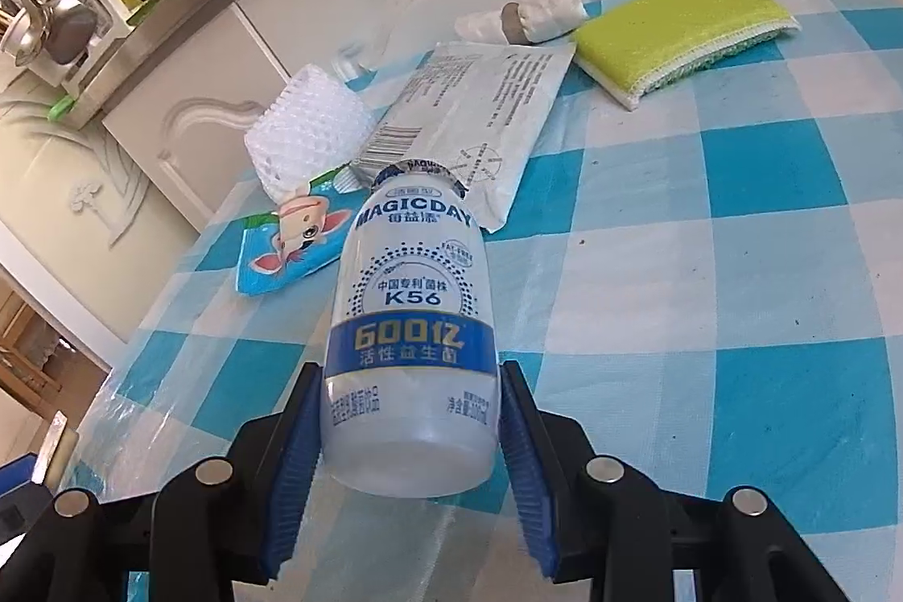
Input: which is nearer, the bottle seen at (411,360) or the white printed packet
Output: The bottle.
Input: Tell me if the bottle seen at (411,360) would slide into a 7 cm opening without touching the sides.
Output: Yes.
